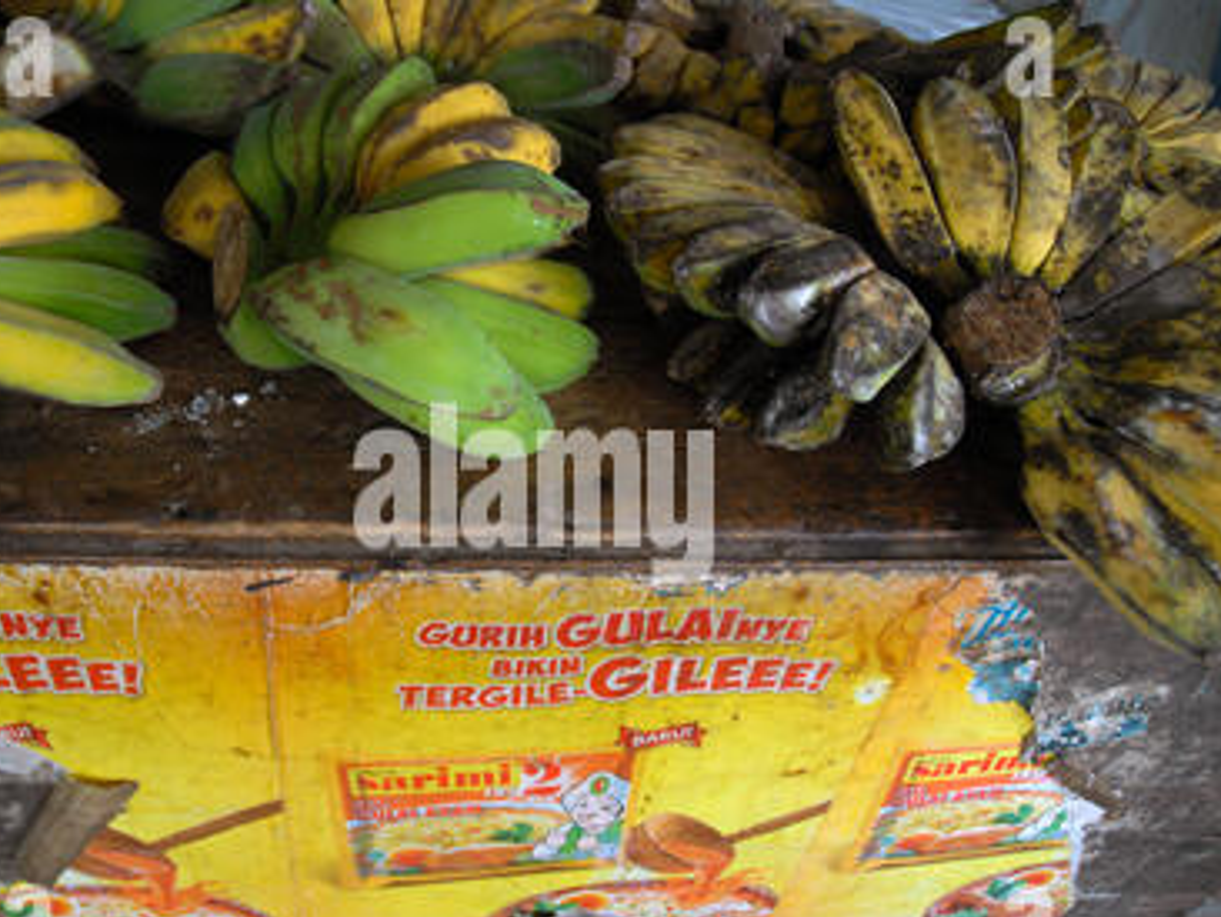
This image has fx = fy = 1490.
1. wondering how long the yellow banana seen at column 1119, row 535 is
5.3 inches
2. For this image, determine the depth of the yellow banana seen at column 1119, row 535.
25.3 inches
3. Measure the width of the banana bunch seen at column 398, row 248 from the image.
7.6 inches
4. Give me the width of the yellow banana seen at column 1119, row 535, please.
1.7 inches
